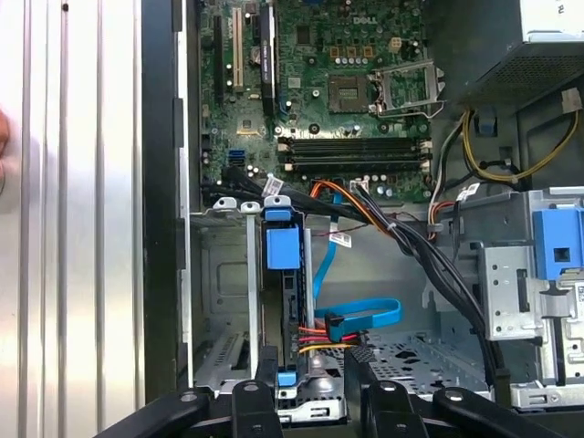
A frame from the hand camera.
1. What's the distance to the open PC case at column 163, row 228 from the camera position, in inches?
8.5 in
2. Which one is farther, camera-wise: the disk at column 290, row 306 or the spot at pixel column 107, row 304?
the spot at pixel column 107, row 304
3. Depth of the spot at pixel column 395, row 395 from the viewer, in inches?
4.2 in
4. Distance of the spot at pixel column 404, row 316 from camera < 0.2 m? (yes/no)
no
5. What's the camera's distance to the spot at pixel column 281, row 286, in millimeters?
240 mm
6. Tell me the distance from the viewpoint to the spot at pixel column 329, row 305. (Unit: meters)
0.393 m
